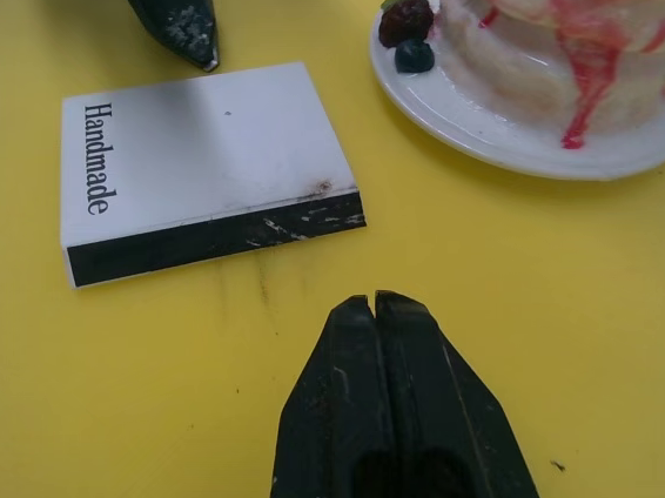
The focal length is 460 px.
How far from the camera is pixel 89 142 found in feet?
0.46

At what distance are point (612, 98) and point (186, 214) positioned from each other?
0.13 metres

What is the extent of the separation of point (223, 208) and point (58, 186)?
0.06 metres

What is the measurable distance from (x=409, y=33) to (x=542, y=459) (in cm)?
14.0

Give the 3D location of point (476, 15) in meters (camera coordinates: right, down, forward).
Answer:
(0.044, -0.072, 0.140)

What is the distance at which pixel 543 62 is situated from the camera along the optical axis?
13.3 centimetres

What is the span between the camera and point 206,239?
0.13 metres

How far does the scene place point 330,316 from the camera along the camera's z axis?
82 millimetres

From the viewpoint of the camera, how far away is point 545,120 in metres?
0.14

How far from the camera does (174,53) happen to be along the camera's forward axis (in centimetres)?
17.8

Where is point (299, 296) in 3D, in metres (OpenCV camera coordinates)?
(-0.009, 0.013, 0.124)

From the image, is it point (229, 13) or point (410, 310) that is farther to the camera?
point (229, 13)

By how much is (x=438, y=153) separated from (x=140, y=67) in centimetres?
11.7

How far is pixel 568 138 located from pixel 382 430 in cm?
12.1

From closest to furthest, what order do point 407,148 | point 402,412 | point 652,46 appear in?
point 402,412, point 652,46, point 407,148

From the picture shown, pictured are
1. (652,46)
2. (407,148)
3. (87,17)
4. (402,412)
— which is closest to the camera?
(402,412)

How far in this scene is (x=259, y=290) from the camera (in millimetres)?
125

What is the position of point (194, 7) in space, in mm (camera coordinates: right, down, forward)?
(-51, -90, 171)

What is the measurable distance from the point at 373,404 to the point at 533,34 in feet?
0.39

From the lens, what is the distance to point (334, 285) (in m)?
0.13

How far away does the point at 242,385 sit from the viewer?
11.0 centimetres

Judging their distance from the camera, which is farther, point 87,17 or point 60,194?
point 87,17
